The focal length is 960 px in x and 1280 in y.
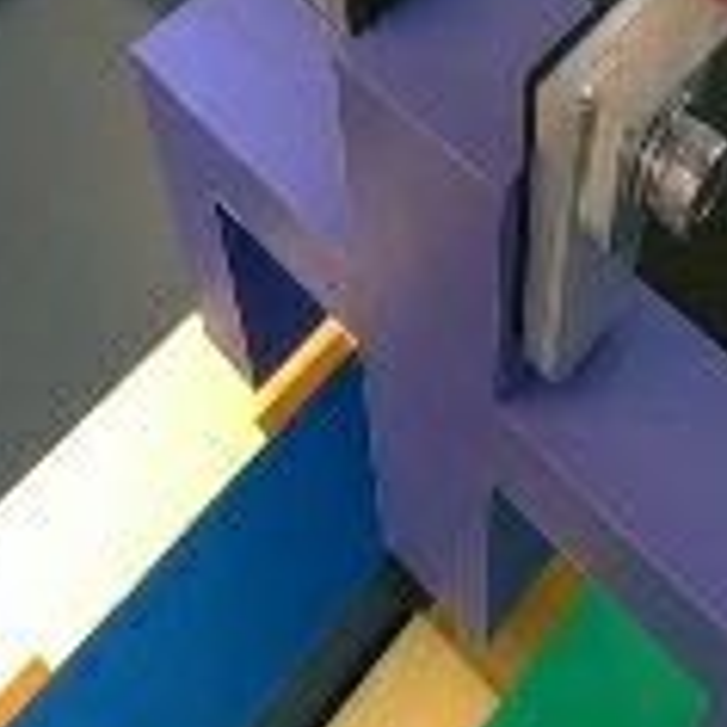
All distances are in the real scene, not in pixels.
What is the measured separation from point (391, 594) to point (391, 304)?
0.082 m

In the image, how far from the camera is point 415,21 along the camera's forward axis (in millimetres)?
136

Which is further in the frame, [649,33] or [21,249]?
[21,249]

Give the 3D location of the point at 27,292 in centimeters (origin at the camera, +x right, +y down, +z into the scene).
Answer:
(-12.5, -1.9, 36.8)

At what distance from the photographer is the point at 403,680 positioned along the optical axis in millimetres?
224

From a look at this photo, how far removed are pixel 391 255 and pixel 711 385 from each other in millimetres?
51

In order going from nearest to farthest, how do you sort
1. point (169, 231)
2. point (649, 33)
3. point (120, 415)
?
point (649, 33), point (120, 415), point (169, 231)

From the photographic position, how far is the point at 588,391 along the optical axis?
0.144m

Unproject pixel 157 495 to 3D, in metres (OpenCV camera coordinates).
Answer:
(-0.054, 0.026, 0.256)

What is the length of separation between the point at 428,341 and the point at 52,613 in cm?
13.6

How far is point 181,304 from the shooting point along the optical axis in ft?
1.176

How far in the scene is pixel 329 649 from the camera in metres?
0.211

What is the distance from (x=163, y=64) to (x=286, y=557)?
0.081 metres

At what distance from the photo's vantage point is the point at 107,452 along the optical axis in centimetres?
26.3

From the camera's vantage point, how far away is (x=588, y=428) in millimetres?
141

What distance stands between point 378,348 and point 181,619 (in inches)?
2.87

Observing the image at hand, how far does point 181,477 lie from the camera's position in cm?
25.8

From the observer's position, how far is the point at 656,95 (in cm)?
10.6

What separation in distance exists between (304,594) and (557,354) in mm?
93

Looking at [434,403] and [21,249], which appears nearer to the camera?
[434,403]

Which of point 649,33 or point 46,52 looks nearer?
point 649,33

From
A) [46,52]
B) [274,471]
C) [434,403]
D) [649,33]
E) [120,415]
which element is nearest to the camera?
[649,33]

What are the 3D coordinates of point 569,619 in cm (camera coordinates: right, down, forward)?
(4.4, 4.1, 20.0)
